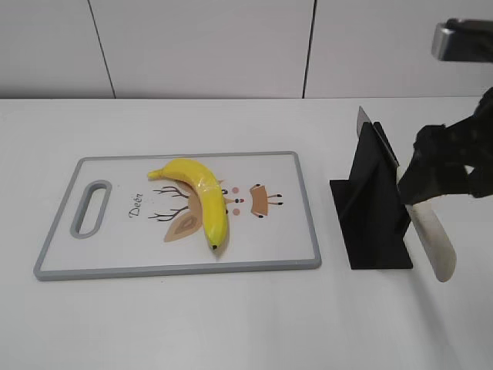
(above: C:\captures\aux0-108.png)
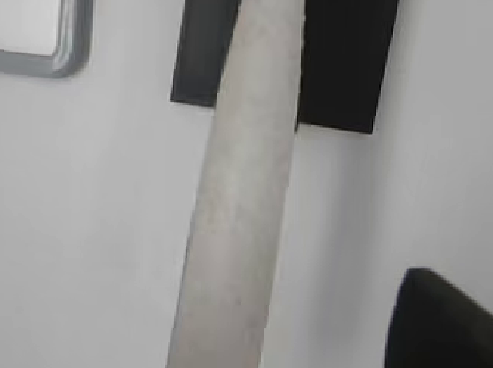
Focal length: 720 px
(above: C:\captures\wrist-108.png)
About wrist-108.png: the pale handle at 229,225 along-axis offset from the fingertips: 3 cm
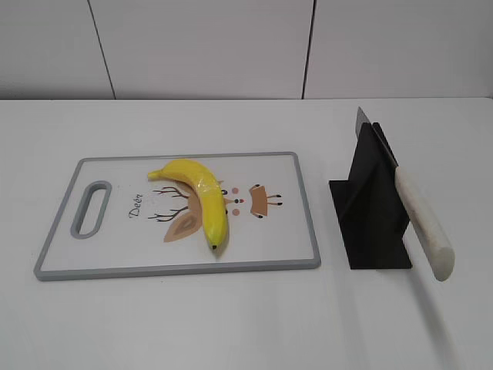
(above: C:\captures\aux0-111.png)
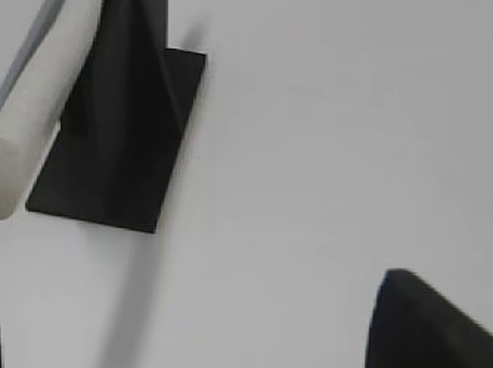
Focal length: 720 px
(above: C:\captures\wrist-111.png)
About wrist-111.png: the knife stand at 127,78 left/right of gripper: left
